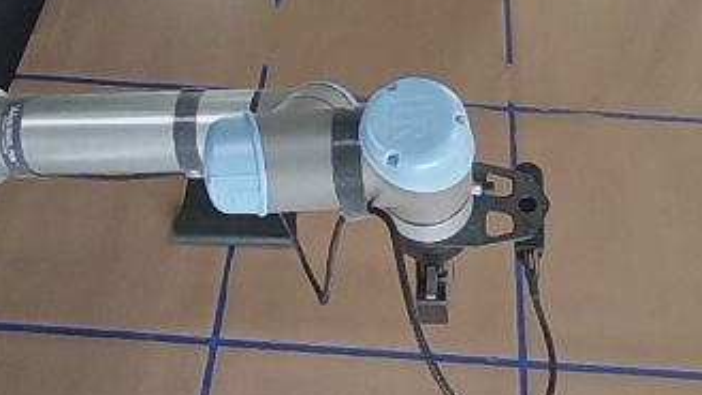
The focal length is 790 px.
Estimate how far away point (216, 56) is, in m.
1.301
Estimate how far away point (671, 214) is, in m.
1.133
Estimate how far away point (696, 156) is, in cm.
119.1
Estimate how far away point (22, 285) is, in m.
1.071
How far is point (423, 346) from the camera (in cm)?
101.9
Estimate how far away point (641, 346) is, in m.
1.025
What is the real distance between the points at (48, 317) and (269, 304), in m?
0.293
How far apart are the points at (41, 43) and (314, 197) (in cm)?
92.0
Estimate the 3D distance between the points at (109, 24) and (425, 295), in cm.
86.7
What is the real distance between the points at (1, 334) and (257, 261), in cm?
34.3
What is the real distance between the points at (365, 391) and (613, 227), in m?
0.422
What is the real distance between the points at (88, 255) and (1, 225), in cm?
14.2
